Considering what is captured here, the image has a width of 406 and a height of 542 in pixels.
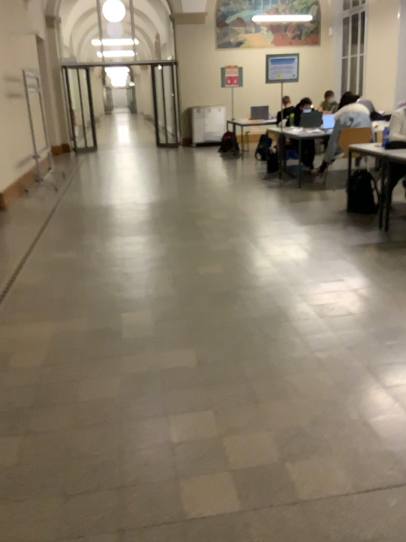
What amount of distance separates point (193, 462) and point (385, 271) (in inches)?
100

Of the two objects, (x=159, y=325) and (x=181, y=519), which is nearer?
(x=181, y=519)

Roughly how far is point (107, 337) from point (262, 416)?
1.13 meters

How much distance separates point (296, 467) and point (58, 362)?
1387mm

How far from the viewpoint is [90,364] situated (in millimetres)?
2749

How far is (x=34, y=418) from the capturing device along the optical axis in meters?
2.31

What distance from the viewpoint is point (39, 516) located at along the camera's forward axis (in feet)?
5.83

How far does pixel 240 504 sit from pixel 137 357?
117 cm

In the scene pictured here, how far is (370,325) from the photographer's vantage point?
3.12 meters

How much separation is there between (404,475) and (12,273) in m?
3.21

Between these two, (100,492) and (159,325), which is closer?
(100,492)

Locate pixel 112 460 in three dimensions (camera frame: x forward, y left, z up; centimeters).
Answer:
(203, 34, -72)

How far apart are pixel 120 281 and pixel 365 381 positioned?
6.65ft

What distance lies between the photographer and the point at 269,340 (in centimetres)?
297

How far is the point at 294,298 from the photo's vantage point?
355cm

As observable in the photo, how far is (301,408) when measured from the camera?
234 centimetres

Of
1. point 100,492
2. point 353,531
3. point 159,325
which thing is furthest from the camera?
point 159,325

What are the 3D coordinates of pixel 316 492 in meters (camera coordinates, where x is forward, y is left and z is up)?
(1.86, -0.39, -0.77)

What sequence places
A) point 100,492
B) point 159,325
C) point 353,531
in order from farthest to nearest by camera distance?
point 159,325, point 100,492, point 353,531

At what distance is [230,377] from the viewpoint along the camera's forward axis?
2603 mm

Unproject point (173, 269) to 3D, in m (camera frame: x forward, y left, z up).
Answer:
(4.16, 0.23, 0.02)

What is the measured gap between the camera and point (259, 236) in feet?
16.1
